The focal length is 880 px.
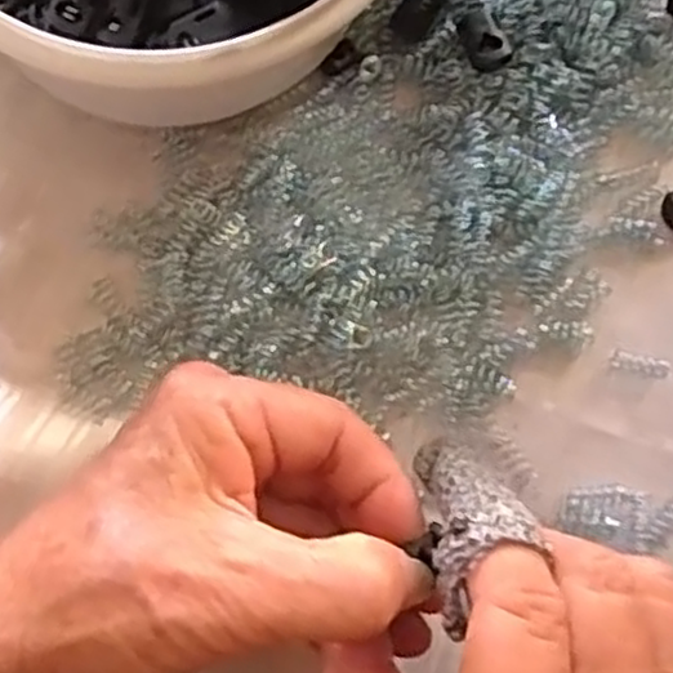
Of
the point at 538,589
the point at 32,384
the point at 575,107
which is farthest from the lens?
the point at 575,107

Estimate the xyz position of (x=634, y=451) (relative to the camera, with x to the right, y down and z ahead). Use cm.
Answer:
(9.2, 3.4, 30.3)

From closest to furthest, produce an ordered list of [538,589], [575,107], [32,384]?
[538,589] < [32,384] < [575,107]

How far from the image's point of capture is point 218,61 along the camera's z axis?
223 mm

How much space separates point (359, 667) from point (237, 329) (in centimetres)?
10.2

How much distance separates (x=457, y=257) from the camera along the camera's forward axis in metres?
0.29

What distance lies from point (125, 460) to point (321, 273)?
0.10m

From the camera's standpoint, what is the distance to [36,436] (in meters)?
0.27

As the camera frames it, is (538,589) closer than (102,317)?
Yes

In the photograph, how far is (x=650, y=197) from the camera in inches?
12.28

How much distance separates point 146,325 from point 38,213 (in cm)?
5.5

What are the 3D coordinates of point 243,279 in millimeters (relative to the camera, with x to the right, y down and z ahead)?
(-31, -19, 283)

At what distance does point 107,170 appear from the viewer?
0.29 m

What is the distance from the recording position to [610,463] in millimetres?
302

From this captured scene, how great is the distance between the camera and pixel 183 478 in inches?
8.50

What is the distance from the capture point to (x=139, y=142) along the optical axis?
0.29 meters

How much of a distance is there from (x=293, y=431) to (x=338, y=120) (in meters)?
0.12

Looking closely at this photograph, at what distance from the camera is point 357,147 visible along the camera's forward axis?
29.7 centimetres

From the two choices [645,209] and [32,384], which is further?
[645,209]

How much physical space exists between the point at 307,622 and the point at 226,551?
23 mm

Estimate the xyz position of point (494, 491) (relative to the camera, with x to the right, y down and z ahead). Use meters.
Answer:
(0.037, 0.037, 0.233)

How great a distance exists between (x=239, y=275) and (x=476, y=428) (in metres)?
0.09
